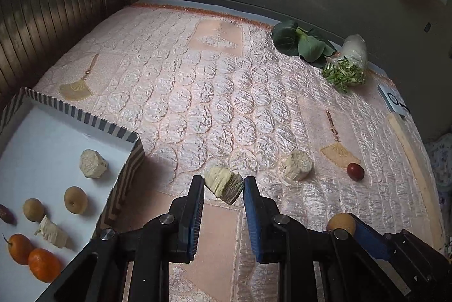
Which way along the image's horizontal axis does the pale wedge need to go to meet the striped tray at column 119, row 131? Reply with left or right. left
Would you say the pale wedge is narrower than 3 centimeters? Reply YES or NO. YES.
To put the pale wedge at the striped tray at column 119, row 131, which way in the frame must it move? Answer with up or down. up
